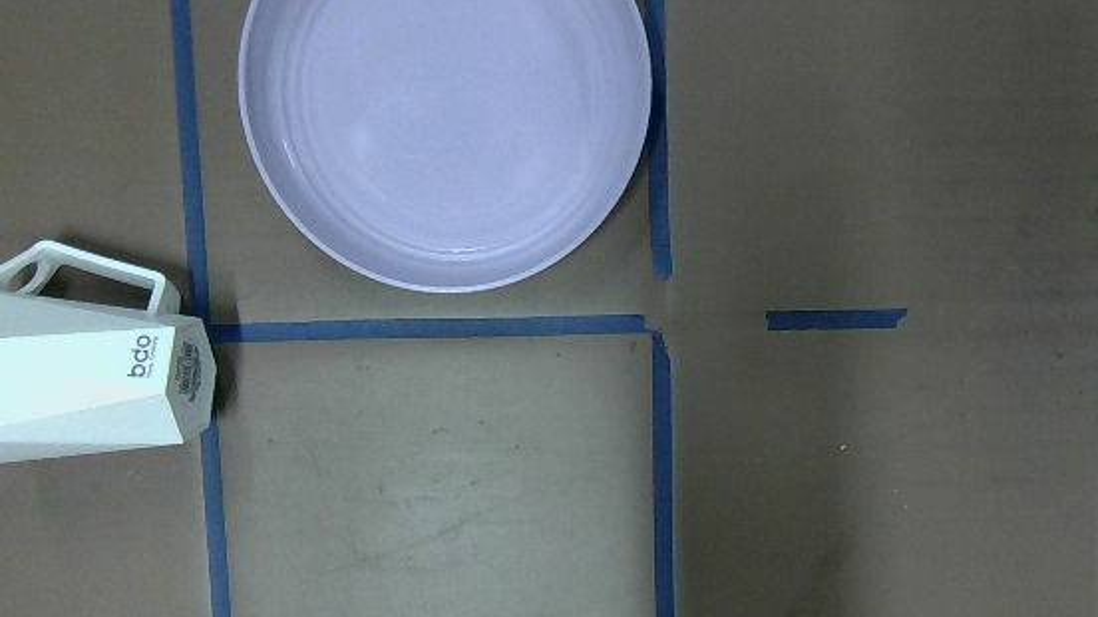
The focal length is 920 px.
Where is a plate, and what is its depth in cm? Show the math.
Pixel: (444, 54)
Edge pixels: (239, 96), (649, 96)
Apparent span = 649 − 239 = 410 px
Actual span ≈ 19.9 cm
Depth = focal length × actual span ÷ apparent span = 920 × 19.9 ÷ 410 = 44.7 cm
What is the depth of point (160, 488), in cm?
49.1
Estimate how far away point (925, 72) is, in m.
0.474
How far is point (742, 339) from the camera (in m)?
0.487
